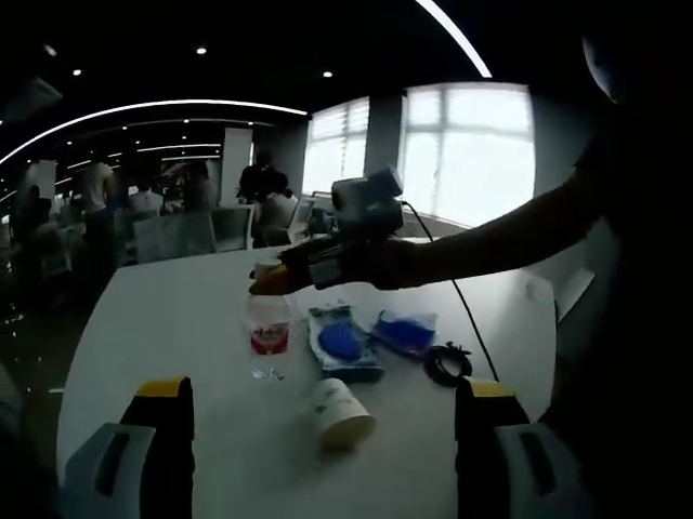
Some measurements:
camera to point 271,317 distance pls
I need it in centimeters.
25.8 cm
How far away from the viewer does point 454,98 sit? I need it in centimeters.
170.5 cm
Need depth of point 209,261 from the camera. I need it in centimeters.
80.7 cm
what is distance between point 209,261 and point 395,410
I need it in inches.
32.3 in
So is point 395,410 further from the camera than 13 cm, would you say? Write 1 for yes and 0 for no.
1
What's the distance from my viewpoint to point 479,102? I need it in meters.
1.501 m
